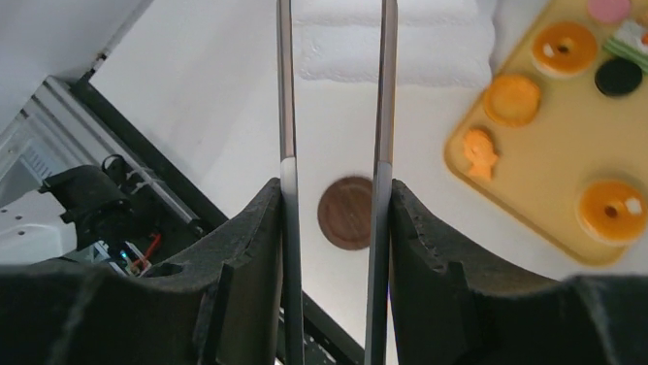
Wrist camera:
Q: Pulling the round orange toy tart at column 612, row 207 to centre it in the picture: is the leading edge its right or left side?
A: left
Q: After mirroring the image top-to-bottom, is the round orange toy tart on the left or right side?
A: right
